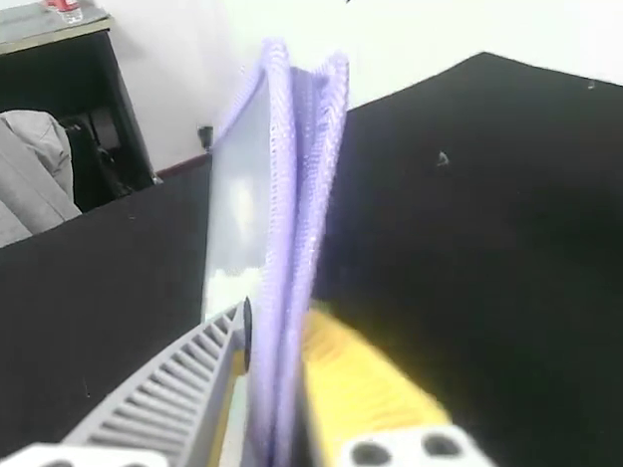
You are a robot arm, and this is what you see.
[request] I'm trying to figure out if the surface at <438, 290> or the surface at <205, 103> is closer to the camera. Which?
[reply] surface at <438, 290>
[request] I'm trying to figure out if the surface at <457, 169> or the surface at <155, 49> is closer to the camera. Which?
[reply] surface at <457, 169>
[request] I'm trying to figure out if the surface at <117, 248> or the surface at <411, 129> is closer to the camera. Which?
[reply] surface at <117, 248>
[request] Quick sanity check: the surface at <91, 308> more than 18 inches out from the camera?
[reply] No
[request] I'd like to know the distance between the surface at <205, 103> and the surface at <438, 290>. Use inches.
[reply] 60.1
